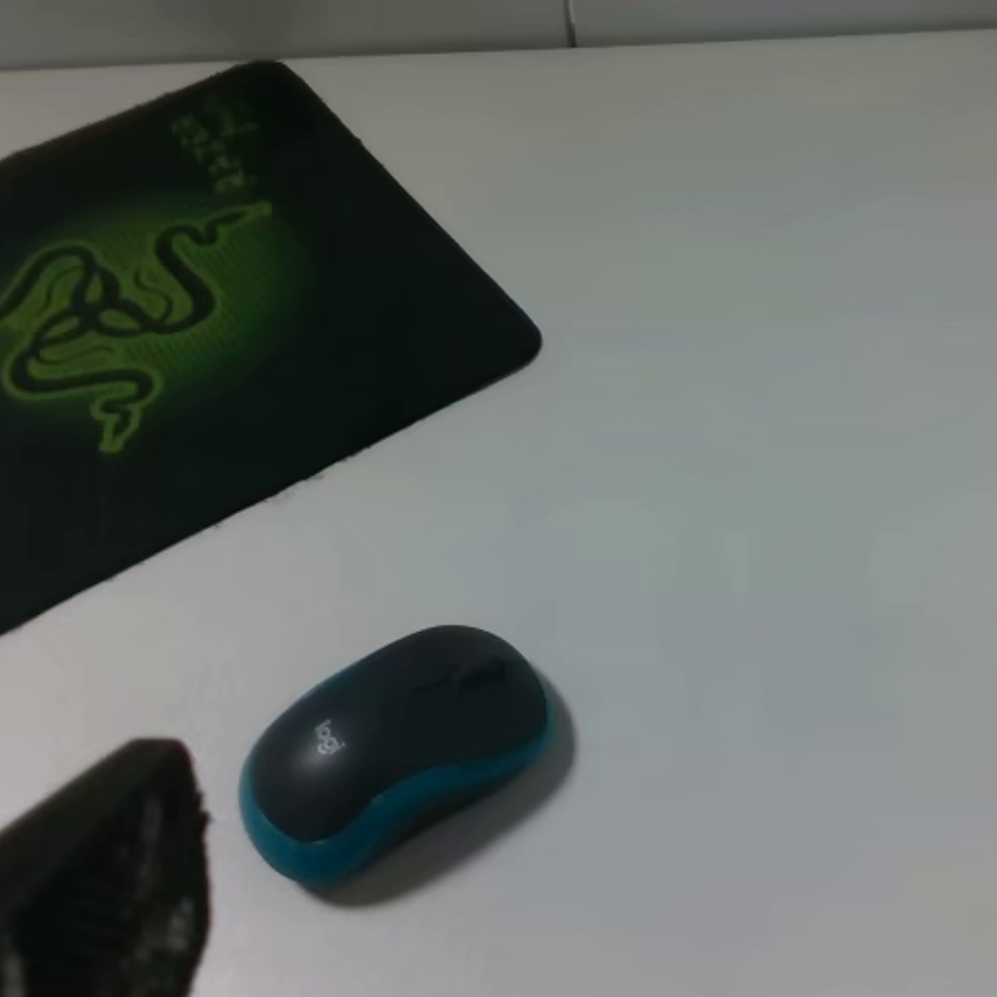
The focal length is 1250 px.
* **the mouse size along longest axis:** 9.7 centimeters
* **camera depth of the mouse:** 36.9 centimeters
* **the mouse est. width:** 5.6 centimeters
